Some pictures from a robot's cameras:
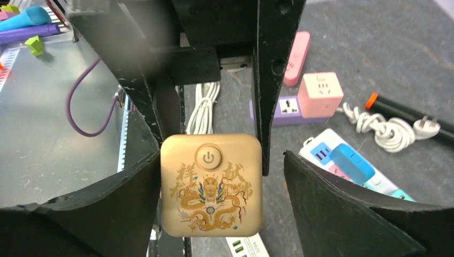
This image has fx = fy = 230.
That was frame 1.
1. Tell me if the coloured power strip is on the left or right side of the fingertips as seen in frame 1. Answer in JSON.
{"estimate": "right"}
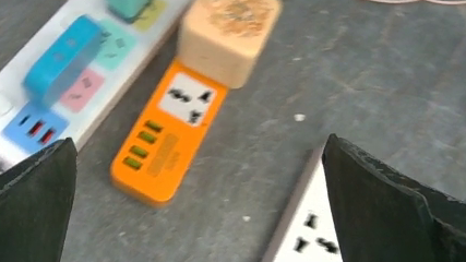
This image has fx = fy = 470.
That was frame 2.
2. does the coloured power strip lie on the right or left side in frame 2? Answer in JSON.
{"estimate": "left"}
